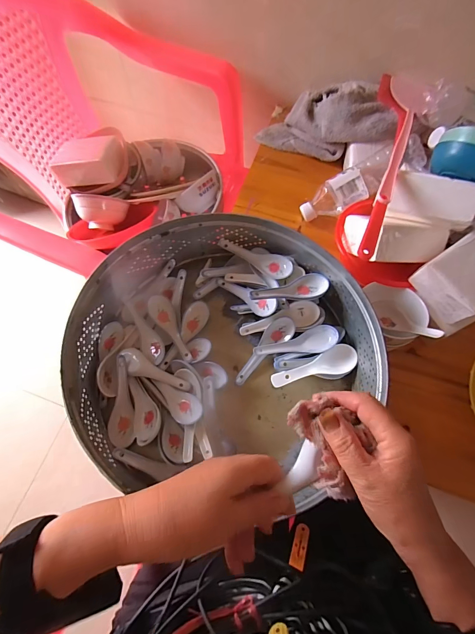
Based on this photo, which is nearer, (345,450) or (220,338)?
(345,450)

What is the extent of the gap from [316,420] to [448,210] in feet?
1.21

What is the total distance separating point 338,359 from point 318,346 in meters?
0.04

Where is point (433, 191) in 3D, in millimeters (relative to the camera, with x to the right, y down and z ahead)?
(276, -177, 461)

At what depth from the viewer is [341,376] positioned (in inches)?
19.46

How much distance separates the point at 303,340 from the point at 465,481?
32.2 cm

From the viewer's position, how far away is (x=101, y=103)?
84.3cm

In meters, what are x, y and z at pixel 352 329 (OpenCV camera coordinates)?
(0.171, 0.018, 0.486)

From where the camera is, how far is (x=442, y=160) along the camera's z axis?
462mm

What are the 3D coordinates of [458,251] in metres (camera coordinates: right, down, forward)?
(0.301, -0.089, 0.446)

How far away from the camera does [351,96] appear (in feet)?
1.86

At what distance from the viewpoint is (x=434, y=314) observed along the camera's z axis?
1.593ft

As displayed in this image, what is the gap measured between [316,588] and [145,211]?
725mm

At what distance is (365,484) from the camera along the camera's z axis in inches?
10.32

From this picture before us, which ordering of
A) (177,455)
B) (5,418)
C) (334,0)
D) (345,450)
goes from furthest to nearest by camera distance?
(5,418) > (334,0) > (177,455) > (345,450)

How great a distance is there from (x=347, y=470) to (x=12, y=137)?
2.683 feet

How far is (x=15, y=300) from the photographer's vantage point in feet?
5.36

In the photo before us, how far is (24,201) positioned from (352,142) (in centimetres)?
130.8

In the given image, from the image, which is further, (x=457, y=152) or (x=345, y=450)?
(x=457, y=152)

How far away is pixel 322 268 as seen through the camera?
486 millimetres

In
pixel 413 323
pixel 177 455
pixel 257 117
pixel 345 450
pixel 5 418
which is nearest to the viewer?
pixel 345 450

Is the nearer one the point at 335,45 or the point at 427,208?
the point at 427,208

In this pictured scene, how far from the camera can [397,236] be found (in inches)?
18.52
